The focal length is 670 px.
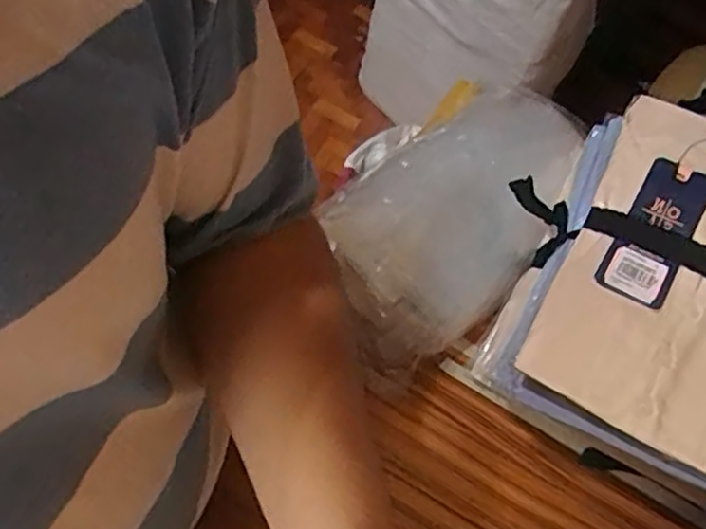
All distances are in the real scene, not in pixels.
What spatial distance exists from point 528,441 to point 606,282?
16.9cm

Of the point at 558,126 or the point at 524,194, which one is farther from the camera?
the point at 558,126

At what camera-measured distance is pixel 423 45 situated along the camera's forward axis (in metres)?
1.409

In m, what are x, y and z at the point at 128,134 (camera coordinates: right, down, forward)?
(-0.082, -0.047, 0.243)

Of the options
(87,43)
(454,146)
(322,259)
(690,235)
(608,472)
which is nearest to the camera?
(87,43)

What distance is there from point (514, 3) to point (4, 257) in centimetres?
112.4

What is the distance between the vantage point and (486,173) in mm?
593

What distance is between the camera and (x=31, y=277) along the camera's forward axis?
0.225m

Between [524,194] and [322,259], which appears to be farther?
[524,194]

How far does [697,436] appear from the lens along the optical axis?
1.362 feet

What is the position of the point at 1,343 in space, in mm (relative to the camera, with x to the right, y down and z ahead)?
(-122, 27, 231)

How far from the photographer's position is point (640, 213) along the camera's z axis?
1.566 ft

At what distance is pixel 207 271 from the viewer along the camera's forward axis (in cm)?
38.2

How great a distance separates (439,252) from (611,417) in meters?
0.213

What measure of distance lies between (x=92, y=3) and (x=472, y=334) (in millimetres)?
451

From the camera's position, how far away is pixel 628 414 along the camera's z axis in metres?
0.423

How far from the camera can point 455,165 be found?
23.76 inches

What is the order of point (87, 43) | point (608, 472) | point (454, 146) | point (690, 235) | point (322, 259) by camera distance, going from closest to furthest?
1. point (87, 43)
2. point (322, 259)
3. point (690, 235)
4. point (608, 472)
5. point (454, 146)

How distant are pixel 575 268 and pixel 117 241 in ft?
1.047

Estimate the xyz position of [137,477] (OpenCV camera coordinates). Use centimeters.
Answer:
(-11.7, 11.5, 36.0)

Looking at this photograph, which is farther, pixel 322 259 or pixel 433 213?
pixel 433 213

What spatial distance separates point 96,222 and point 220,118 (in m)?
0.095

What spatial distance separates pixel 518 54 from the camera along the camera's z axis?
131.9 centimetres
